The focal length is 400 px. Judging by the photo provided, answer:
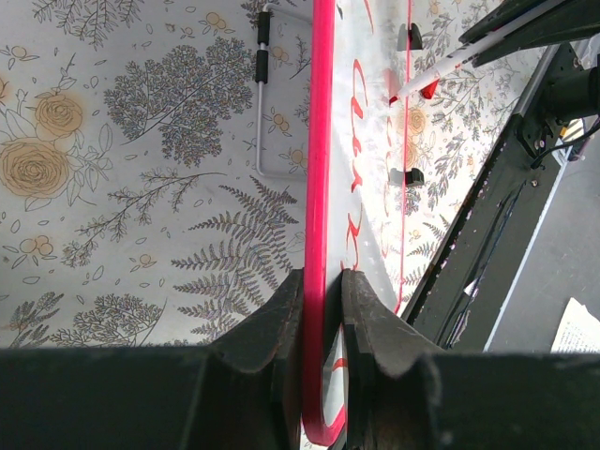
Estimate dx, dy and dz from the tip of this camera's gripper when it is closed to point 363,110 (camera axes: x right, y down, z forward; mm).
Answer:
(17, -70, 25)

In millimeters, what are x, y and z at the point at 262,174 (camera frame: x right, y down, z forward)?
(-31, -43, 355)

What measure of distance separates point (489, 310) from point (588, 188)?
0.303m

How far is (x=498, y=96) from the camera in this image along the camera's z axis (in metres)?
0.508

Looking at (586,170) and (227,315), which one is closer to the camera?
(227,315)

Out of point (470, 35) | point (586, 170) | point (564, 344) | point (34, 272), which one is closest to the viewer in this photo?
point (470, 35)

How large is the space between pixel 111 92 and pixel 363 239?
9.14 inches

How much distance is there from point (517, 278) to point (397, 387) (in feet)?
1.817

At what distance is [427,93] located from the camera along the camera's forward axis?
0.440 m

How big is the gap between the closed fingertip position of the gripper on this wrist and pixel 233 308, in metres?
0.209

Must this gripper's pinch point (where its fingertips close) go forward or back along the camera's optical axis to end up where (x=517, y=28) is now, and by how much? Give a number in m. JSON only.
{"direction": "forward", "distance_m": 0.065}

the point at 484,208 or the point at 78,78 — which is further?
the point at 484,208

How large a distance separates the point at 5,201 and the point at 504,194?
0.515m

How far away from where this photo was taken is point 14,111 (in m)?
0.279

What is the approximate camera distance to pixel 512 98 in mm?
522

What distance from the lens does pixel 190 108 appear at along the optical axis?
32.9 cm

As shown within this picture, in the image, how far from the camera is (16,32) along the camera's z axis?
28.0 centimetres

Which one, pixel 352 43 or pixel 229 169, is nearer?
pixel 352 43

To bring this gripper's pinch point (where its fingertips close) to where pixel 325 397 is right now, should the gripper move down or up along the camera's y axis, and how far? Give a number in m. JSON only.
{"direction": "down", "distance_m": 0.028}

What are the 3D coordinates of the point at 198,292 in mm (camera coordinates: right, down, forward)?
(-80, 54, 328)

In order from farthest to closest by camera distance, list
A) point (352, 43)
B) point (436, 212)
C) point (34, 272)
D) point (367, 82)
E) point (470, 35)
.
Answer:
1. point (436, 212)
2. point (34, 272)
3. point (470, 35)
4. point (367, 82)
5. point (352, 43)

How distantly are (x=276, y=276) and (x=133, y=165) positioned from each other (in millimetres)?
144

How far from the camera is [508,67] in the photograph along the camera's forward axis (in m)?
0.521

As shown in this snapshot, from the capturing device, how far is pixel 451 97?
1.537ft

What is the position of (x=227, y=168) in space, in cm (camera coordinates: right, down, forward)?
(-5.9, -4.7, 34.1)

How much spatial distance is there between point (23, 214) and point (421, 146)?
36.7cm

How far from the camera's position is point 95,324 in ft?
0.971
